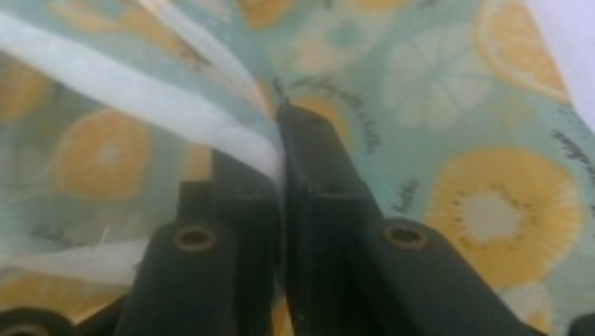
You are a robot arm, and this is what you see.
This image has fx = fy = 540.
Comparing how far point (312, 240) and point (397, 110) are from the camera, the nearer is point (312, 240).
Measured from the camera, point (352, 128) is 20 cm away.
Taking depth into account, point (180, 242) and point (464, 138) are 13 cm apart.
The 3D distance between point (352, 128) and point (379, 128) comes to 1 cm.
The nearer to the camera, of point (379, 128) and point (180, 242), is point (180, 242).
